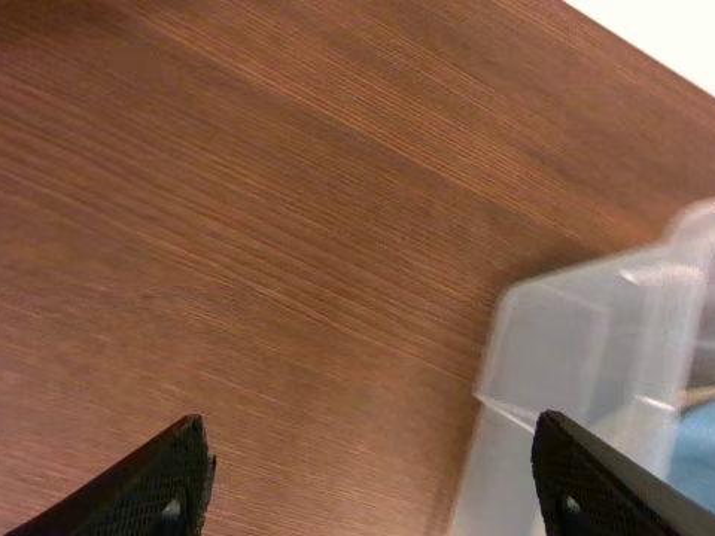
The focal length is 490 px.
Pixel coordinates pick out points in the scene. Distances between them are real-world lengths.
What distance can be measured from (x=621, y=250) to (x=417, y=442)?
7.10 inches

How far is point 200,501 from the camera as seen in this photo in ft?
0.302

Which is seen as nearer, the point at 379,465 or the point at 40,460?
the point at 40,460

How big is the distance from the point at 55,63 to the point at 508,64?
0.251 metres

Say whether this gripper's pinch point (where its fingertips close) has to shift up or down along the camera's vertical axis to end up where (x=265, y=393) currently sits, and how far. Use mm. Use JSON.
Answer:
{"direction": "down", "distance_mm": 30}

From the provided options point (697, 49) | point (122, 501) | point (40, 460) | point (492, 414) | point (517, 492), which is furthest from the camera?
point (697, 49)

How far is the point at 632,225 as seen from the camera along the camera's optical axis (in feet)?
1.014

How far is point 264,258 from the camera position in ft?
0.830

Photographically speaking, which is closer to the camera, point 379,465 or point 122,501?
point 122,501

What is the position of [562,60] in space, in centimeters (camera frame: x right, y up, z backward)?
(13.4, 13.6, -31.0)

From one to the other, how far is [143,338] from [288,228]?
89 mm

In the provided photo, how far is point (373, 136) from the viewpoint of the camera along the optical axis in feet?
0.899

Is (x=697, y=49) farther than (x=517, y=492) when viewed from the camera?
Yes

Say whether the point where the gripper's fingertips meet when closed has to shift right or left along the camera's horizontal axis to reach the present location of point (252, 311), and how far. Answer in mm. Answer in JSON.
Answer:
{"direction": "left", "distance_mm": 56}

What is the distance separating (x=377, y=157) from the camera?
10.75 inches

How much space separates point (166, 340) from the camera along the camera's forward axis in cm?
23.9

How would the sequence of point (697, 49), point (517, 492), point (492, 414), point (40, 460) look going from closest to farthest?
1. point (40, 460)
2. point (517, 492)
3. point (492, 414)
4. point (697, 49)

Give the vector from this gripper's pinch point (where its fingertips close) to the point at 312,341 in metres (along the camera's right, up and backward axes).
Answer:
(-0.026, -0.005, -0.159)

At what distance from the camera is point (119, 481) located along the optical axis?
6.8 cm

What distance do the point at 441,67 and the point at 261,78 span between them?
0.107 m

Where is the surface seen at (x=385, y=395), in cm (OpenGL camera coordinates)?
(1.5, -6.9, -26.1)

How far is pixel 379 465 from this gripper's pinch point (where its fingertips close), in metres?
0.176

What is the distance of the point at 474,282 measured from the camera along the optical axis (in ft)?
0.916

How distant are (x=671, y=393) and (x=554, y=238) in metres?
0.165

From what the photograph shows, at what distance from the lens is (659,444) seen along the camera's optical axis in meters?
0.140

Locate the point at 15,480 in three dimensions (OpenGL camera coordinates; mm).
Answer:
(-151, -94, -218)

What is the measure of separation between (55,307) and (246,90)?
0.143m
